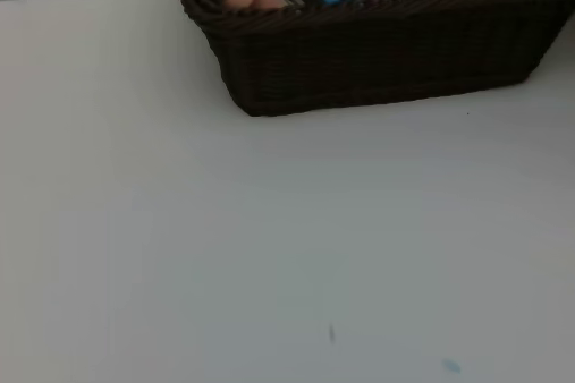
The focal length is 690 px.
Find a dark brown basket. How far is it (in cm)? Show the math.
Location: (380, 61)
Opposite edges: (214, 54), (543, 54)
Apparent span = 543 − 214 = 329 px
True span ≈ 21.7 cm
Distance from the camera = focal length × true span ÷ apparent span = 690 × 21.7 ÷ 329 = 45.5 cm
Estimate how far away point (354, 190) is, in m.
0.448
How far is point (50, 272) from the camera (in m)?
0.413
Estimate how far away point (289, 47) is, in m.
0.406
